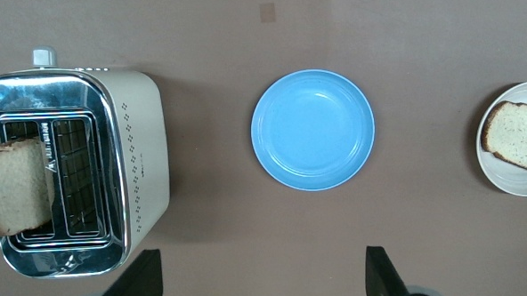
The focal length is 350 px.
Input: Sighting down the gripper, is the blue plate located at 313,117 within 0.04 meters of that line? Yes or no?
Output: No
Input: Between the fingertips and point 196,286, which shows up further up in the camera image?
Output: The fingertips
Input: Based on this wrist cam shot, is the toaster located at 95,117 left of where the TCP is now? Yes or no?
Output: Yes
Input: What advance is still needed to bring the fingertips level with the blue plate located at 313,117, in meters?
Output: 0.407
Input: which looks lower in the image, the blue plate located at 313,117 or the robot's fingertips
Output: The robot's fingertips
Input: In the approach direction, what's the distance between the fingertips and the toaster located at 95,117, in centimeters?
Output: 22.3
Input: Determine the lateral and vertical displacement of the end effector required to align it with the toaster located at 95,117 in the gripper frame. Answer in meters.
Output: 0.204 to the left; 0.052 up
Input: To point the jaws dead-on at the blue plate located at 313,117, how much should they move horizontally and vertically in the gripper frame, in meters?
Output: 0.052 to the right; 0.040 up
